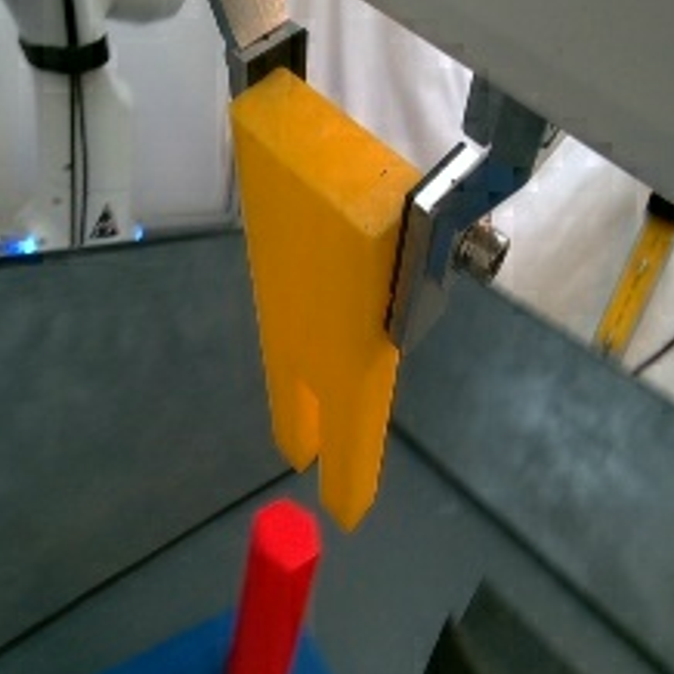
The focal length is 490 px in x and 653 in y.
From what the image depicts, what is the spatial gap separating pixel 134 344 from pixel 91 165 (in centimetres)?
21.3

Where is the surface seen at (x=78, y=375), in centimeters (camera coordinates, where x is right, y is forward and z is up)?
(-21.7, 39.2, -2.4)

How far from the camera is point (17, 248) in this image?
1.849ft

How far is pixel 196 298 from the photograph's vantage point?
485 millimetres

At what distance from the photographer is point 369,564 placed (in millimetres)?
487

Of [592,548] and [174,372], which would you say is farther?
[592,548]

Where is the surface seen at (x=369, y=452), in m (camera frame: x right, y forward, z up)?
(0.012, 0.181, -0.032)

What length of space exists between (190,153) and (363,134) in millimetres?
994

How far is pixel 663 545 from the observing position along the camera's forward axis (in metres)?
0.531

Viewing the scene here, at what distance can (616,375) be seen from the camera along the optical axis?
60.7 centimetres

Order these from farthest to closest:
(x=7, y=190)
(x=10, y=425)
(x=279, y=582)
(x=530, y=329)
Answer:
(x=7, y=190) > (x=530, y=329) > (x=10, y=425) > (x=279, y=582)

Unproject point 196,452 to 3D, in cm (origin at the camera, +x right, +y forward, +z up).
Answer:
(-13.6, 45.9, -8.4)

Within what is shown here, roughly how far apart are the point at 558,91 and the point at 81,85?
0.555m

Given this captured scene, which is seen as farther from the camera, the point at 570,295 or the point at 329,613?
the point at 570,295

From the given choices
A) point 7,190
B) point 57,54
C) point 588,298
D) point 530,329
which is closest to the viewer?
point 57,54

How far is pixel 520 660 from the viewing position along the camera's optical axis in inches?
17.16

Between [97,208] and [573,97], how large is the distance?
1.967 ft

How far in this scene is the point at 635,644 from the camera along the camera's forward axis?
51.0 cm

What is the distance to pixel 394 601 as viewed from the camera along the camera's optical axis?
1.523ft

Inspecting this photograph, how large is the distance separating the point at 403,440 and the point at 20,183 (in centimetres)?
71.2

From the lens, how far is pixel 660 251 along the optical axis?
24.31 inches

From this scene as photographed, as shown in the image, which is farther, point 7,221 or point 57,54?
point 7,221

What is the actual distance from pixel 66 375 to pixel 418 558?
0.368m
